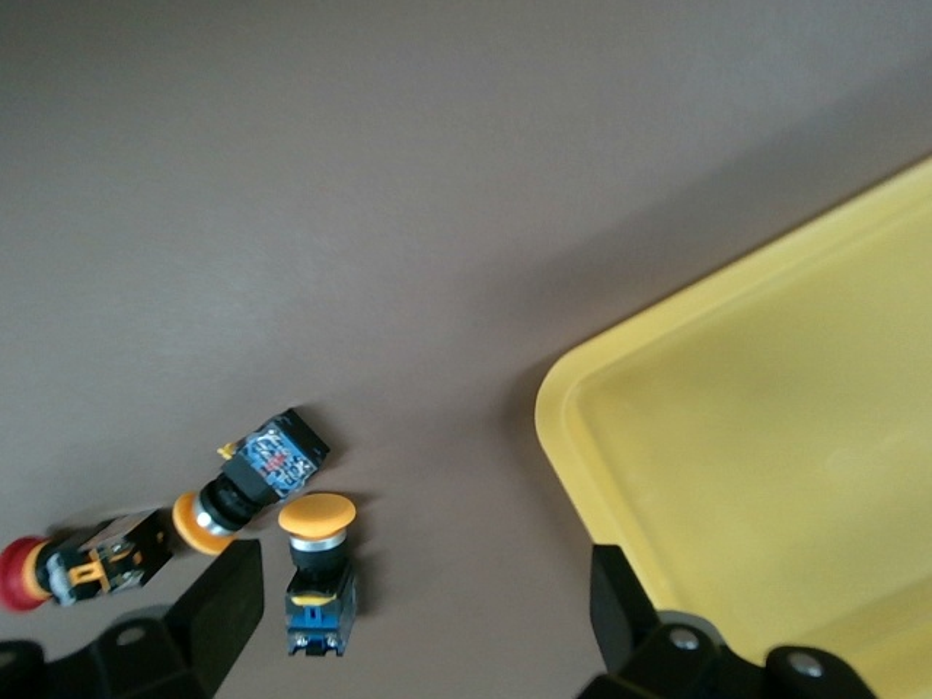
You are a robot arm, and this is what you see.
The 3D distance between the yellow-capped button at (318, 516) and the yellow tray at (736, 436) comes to 9in.
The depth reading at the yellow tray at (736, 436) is 12in.
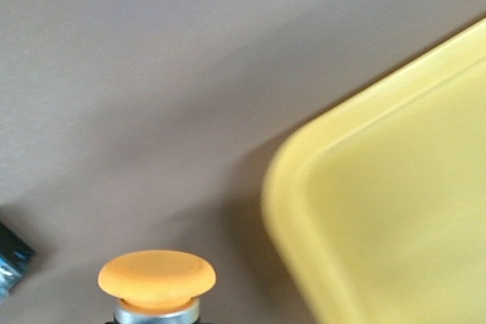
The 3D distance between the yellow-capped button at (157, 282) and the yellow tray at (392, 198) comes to 6in.
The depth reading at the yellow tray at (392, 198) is 8in.
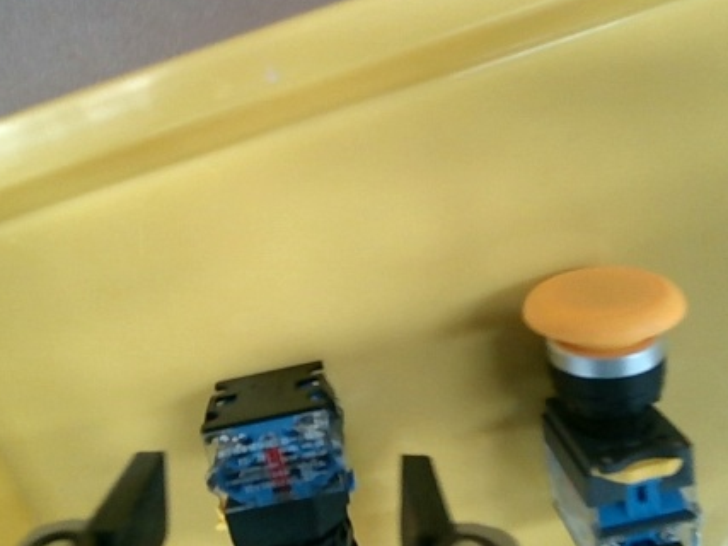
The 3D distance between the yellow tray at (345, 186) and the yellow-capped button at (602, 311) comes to 3in.
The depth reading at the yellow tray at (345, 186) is 7in.
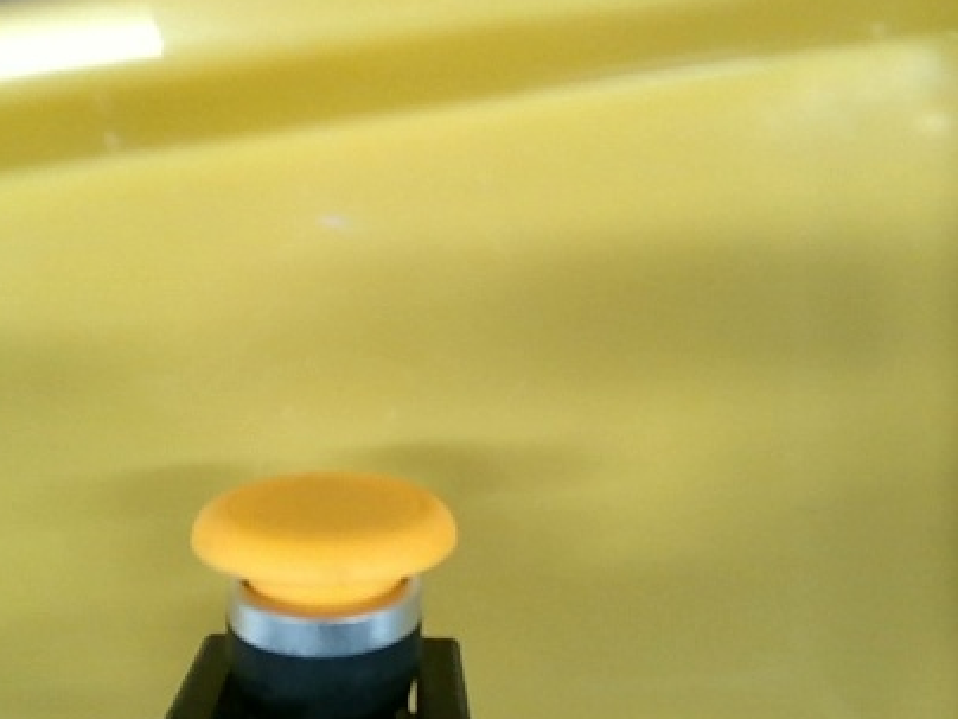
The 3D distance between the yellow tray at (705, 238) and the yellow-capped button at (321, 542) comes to 4in.
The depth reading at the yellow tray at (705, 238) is 7in.
